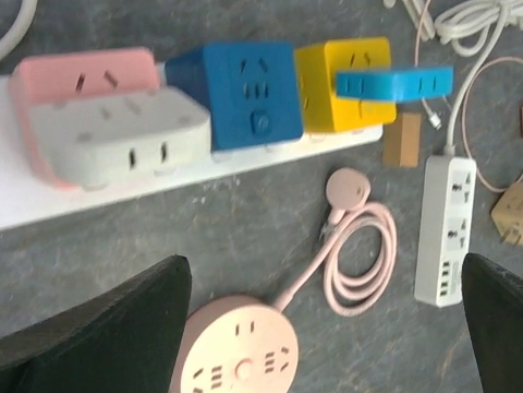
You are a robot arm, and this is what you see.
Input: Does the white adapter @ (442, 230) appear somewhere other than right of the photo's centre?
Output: no
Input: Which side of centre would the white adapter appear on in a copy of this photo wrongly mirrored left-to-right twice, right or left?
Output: right
